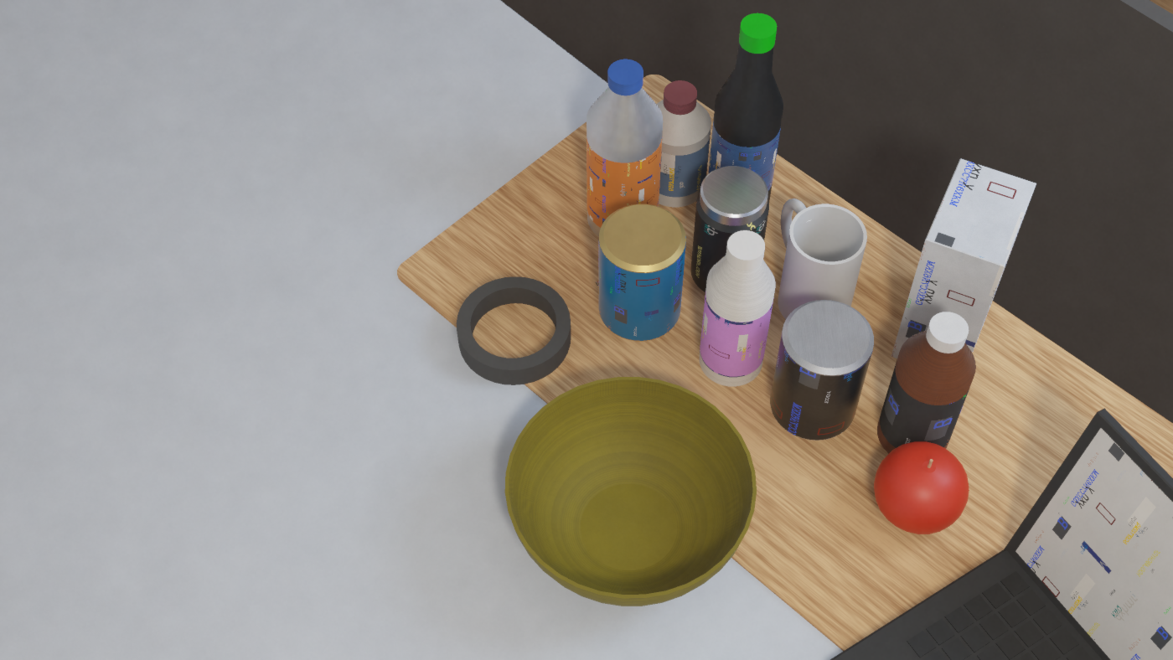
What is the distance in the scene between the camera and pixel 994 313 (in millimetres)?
1338

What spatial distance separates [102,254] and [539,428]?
18.90 inches

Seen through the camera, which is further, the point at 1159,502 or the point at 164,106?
the point at 164,106

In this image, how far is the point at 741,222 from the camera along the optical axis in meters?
1.257

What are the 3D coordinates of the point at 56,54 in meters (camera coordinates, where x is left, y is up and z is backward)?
(0.549, 0.285, -1.535)

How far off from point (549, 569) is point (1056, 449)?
45.8cm

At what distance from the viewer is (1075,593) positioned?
113.7cm

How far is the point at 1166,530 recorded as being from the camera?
103.4 cm

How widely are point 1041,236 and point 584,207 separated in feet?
1.919

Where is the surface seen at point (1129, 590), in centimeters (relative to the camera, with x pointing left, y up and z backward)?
(-39.8, -19.1, -108.6)

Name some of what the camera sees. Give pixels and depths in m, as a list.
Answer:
- box [966, 250]: 1.167 m
- jar [726, 214]: 1.252 m

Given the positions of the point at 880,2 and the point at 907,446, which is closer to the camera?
the point at 907,446

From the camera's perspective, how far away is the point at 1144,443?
4.135 feet

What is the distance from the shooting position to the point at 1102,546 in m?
1.094

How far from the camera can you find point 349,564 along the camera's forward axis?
1.203 m

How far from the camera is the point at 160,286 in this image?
4.476 feet

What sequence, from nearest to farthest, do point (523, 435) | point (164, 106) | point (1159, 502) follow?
point (1159, 502) < point (523, 435) < point (164, 106)

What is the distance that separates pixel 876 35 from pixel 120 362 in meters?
0.914
